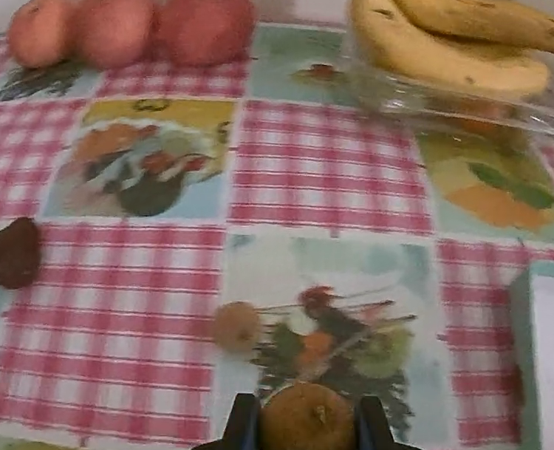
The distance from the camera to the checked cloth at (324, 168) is 288 millimetres.
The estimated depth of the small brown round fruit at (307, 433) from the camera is 99 millimetres.
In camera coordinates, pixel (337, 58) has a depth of 381 millimetres.
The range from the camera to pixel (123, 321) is 223 millimetres.
